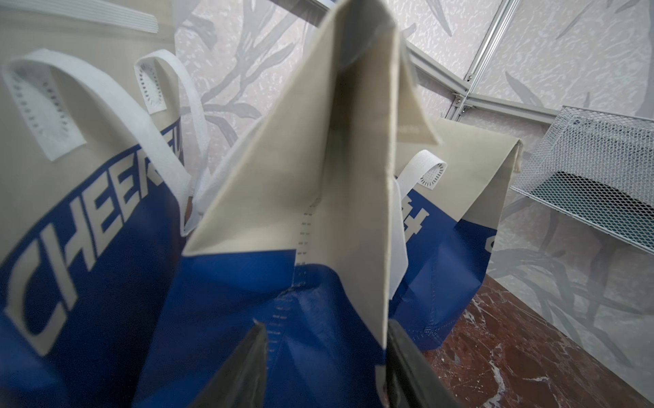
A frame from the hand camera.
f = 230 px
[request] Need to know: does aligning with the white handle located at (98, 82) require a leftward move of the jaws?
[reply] Yes.
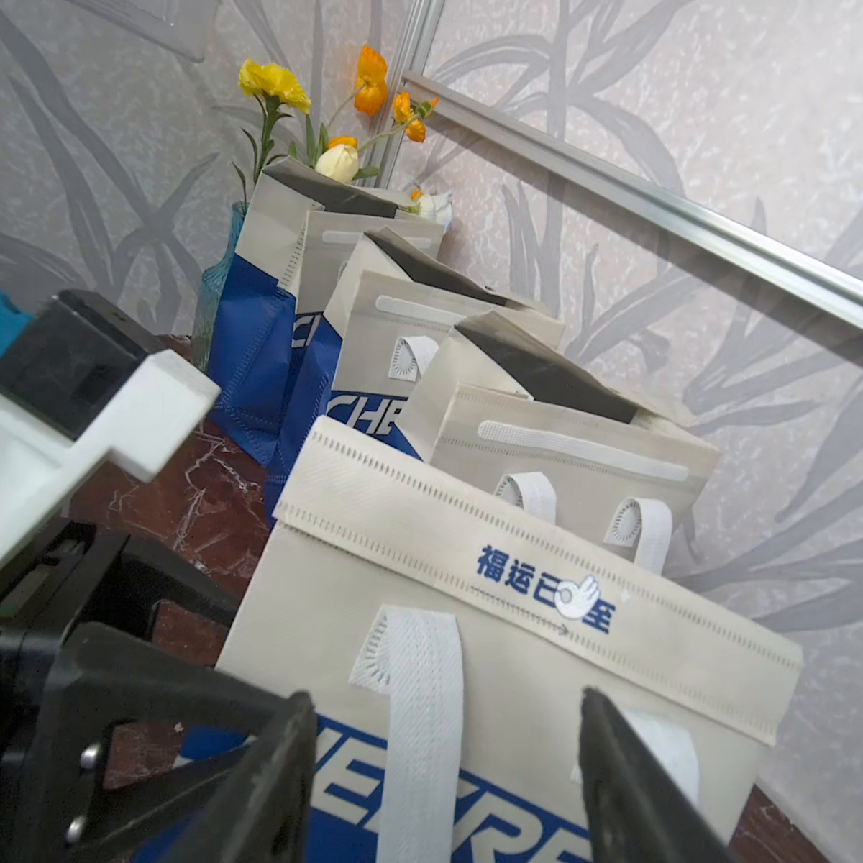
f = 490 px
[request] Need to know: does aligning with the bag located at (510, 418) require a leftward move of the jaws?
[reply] No.
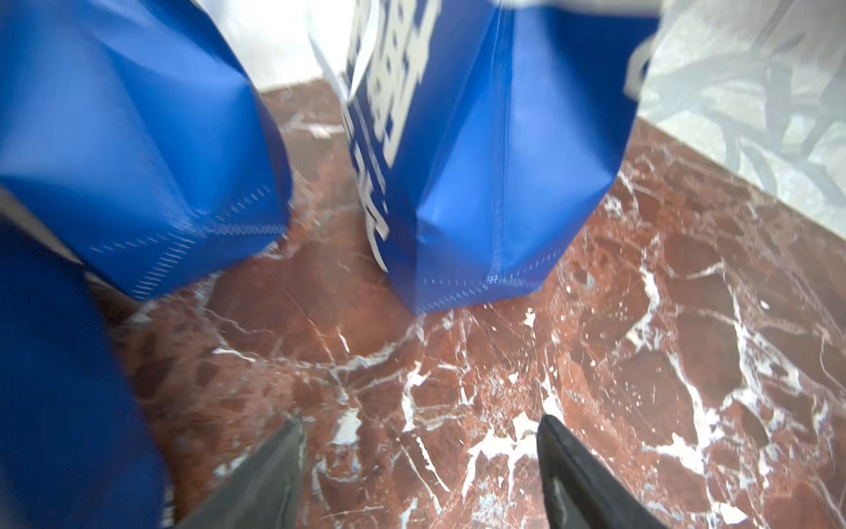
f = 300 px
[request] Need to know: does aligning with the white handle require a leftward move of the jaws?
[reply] Yes.
